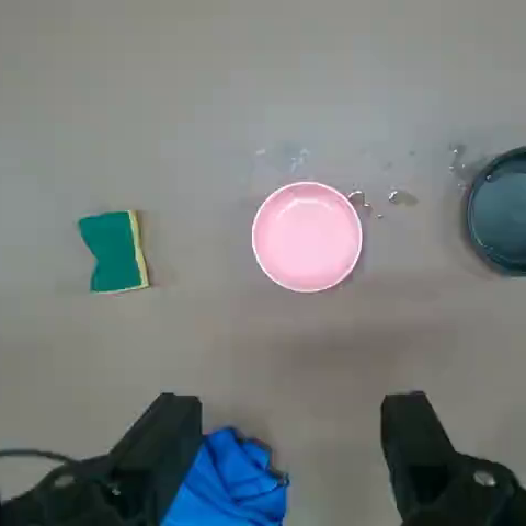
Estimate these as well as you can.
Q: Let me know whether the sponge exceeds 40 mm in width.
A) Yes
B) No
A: A) Yes
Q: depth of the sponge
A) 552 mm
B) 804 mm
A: A) 552 mm
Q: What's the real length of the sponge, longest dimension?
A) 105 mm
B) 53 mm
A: A) 105 mm
